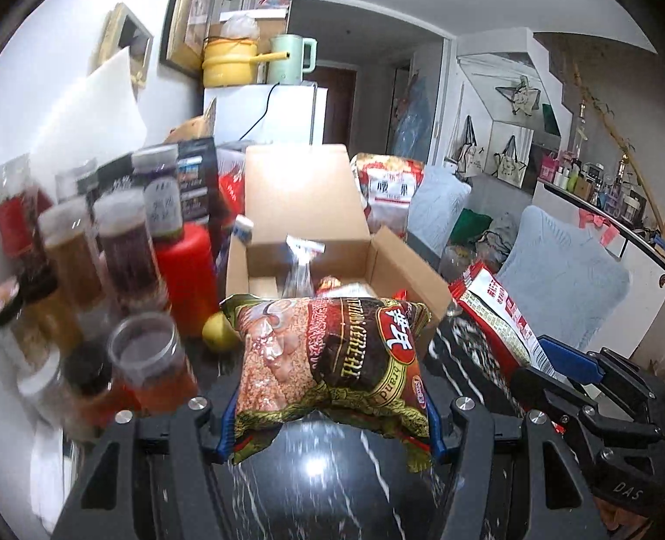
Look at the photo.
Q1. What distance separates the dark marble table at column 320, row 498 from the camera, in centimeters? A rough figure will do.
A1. Somewhere near 19 cm.

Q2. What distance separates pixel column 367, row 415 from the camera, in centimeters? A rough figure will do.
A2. Somewhere near 7 cm.

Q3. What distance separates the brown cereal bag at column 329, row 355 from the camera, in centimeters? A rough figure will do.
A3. Somewhere near 7 cm.

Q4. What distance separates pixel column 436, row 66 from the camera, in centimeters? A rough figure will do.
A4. Somewhere near 159 cm.

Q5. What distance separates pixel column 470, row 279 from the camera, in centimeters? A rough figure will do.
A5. Somewhere near 13 cm.

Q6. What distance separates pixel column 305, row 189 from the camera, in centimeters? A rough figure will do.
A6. Somewhere near 51 cm.

